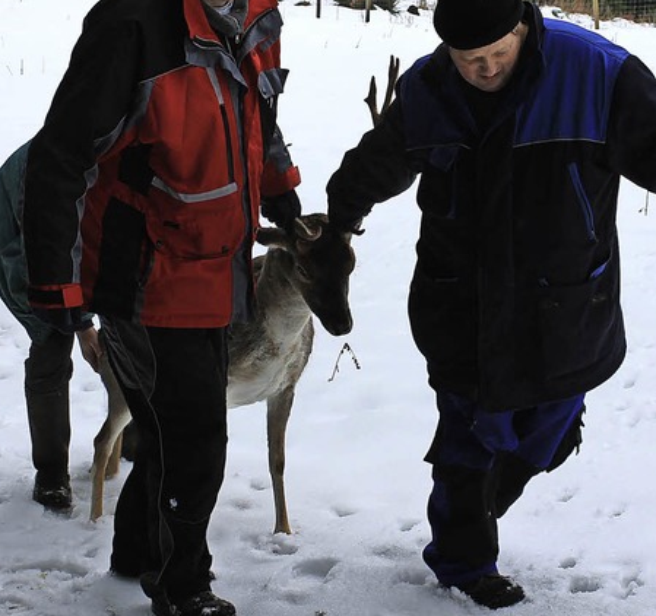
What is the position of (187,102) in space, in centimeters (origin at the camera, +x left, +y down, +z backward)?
(38, -56, -298)

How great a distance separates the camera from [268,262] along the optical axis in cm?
418

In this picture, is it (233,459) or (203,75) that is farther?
(233,459)

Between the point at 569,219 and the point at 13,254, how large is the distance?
2090 millimetres

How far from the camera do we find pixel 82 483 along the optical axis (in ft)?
15.3

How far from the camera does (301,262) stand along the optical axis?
3982 millimetres

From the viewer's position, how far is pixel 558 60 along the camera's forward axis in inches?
119

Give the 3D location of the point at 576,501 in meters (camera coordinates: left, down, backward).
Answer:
(-0.98, 0.76, -4.33)

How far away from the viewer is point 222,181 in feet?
10.2

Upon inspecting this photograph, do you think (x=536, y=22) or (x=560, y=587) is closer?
(x=536, y=22)

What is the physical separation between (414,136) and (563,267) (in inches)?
23.3

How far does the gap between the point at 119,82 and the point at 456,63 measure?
93 cm

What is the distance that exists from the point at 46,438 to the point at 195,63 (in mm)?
1955

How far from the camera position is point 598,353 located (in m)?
3.21

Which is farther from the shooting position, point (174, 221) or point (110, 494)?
point (110, 494)

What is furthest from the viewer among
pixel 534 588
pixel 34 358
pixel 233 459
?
pixel 233 459

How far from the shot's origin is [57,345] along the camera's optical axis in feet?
13.9

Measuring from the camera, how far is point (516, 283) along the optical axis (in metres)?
3.14

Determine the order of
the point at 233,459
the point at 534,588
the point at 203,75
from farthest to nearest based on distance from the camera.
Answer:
the point at 233,459
the point at 534,588
the point at 203,75

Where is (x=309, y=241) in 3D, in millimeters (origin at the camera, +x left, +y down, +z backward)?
(69, -241, -3964)

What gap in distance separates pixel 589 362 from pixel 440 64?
98 centimetres

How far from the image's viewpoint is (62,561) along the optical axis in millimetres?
3940

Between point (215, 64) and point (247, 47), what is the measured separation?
187 millimetres
